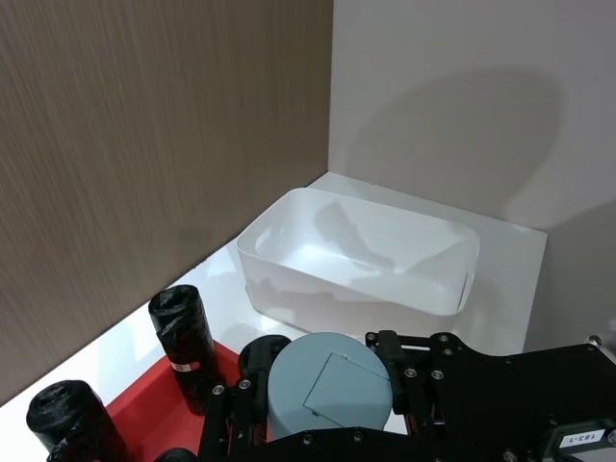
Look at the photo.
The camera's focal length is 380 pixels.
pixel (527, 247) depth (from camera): 688mm
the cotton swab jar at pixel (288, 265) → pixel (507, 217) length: not in this picture
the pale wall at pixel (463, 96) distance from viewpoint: 693mm
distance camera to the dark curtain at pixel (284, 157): not visible
